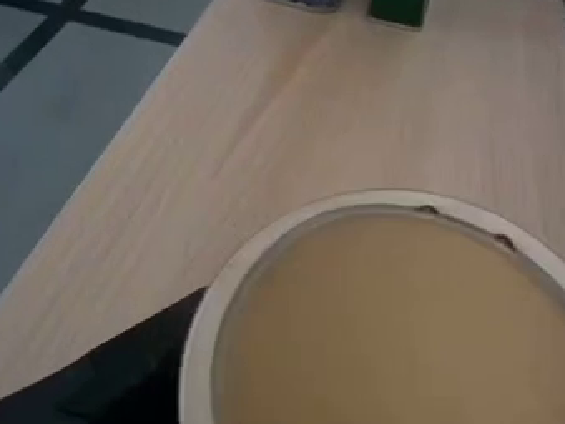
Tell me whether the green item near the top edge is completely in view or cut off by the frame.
It is cut off by the top edge of the frame.

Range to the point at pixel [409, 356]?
8.0 centimetres

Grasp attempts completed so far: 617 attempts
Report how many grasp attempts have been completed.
617 attempts

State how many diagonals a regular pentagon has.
A regular pentagon has five diagonals.

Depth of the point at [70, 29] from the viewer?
164.3 centimetres

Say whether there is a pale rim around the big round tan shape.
Yes, there is.

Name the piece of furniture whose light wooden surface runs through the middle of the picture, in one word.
Table

